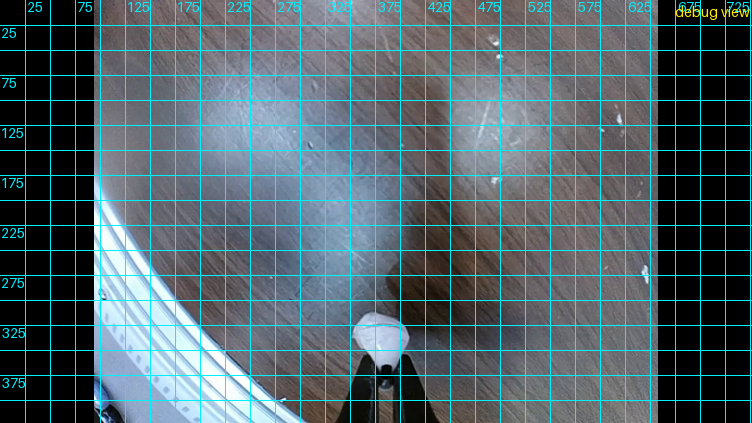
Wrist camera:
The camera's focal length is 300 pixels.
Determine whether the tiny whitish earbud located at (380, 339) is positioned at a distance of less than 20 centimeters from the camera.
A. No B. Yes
B. Yes
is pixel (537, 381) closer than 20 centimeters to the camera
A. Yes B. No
A. Yes
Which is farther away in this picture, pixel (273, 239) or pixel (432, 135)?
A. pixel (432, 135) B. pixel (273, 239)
B. pixel (273, 239)
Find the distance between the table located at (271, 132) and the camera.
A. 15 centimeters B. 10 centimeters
B. 10 centimeters
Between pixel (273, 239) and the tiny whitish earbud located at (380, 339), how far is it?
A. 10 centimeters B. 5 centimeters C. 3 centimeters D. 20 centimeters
B. 5 centimeters
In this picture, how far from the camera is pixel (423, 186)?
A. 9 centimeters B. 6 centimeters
A. 9 centimeters
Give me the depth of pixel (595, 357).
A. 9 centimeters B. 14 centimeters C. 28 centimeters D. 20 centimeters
A. 9 centimeters
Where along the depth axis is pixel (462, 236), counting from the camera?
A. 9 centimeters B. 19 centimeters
A. 9 centimeters
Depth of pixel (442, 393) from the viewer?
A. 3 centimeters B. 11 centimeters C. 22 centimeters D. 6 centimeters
B. 11 centimeters
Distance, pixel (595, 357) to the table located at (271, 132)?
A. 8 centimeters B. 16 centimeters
B. 16 centimeters
